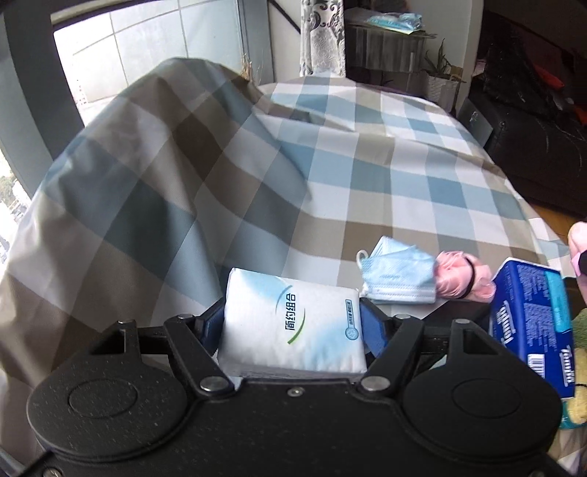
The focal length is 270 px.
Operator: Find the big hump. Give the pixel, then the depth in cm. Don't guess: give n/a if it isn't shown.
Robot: (128,184), 18.7 cm
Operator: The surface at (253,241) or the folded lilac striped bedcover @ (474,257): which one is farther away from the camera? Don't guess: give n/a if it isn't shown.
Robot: n/a
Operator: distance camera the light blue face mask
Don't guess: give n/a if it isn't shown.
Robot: 24.9 cm.
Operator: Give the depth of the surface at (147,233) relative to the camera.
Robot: 19.4 cm.
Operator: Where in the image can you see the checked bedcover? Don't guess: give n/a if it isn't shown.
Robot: (367,165)
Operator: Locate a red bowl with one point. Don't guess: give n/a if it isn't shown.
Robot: n/a
